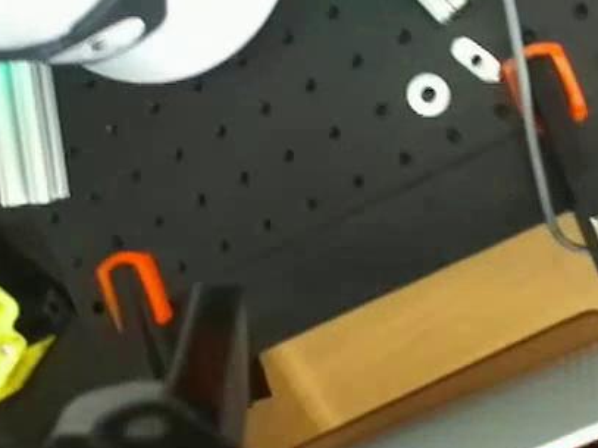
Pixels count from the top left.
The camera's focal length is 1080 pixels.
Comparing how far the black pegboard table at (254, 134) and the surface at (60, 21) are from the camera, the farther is the black pegboard table at (254, 134).
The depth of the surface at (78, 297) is 58 cm.
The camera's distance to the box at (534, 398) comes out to 50 cm.
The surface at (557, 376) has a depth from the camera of 52 cm.
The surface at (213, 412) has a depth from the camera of 13 cm.
